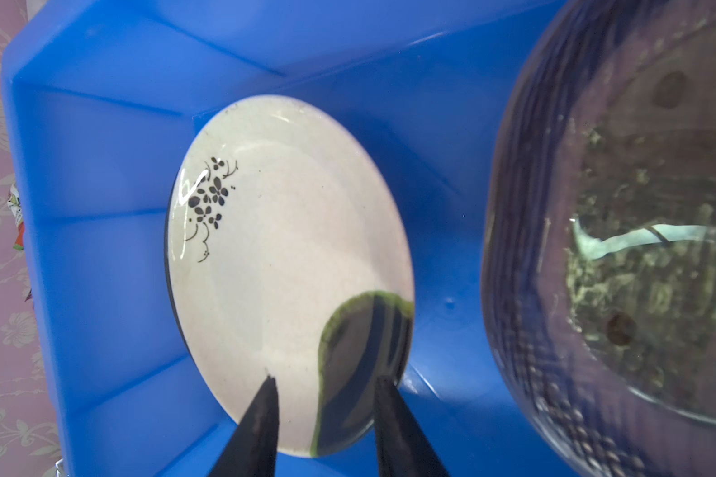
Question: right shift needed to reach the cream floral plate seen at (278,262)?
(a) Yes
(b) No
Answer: (b)

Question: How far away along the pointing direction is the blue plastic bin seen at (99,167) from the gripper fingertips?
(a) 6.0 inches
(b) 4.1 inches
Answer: (b)

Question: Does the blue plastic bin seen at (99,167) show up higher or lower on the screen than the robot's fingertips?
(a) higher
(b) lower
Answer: (a)

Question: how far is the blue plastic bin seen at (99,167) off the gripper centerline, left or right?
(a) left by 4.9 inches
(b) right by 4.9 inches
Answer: (a)

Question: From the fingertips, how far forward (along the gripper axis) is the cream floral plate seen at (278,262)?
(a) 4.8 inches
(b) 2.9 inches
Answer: (b)

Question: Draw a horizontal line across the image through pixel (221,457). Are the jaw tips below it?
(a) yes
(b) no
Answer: (b)

